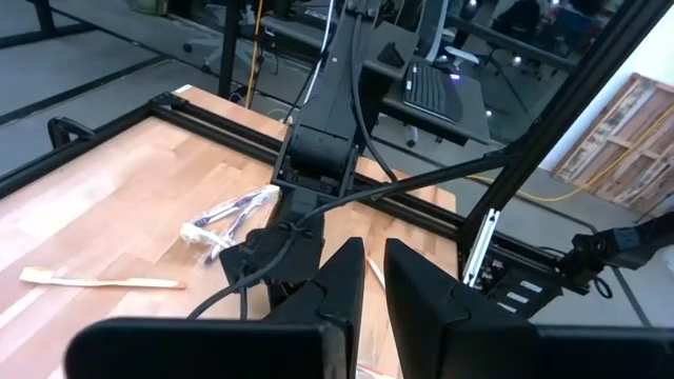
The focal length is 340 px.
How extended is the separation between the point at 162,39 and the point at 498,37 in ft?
10.093

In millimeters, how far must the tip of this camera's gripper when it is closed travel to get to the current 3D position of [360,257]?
21

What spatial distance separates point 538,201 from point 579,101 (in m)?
2.685

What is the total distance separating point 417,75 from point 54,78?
7.711 feet

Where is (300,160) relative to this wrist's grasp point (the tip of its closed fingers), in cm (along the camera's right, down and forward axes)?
(-5.1, -5.3, 24.5)

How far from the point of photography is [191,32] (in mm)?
3339

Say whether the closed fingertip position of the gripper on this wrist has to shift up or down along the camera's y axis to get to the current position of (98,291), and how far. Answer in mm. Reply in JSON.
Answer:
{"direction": "down", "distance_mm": 108}

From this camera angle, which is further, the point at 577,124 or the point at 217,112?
the point at 577,124

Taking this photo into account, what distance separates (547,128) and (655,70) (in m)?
3.164

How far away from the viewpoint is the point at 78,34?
269.3 cm

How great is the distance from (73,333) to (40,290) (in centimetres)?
7.7

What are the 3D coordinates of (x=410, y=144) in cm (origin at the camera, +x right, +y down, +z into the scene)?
(59.2, -41.0, 288.1)

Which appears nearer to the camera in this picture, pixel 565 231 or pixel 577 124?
pixel 565 231

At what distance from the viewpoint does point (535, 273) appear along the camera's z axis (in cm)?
72.4

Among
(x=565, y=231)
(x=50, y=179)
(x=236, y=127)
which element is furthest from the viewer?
(x=565, y=231)

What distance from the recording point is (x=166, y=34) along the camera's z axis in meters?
3.157

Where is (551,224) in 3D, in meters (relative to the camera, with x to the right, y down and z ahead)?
(1.645, 0.246, 2.635)

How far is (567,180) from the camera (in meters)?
3.289

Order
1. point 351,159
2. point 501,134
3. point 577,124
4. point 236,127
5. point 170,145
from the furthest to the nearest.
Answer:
point 501,134 > point 577,124 > point 236,127 > point 170,145 > point 351,159

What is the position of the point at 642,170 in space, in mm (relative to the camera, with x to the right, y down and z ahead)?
(2709, -208, 3015)

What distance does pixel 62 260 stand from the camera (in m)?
0.453

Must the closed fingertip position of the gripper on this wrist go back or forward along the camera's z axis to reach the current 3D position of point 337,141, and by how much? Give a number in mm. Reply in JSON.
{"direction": "forward", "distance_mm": 246}

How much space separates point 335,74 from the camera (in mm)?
372

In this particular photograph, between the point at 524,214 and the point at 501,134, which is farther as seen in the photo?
the point at 501,134

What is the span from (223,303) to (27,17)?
3412 millimetres

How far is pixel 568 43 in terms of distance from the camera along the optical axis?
120.81 inches

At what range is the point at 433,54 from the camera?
237.1cm
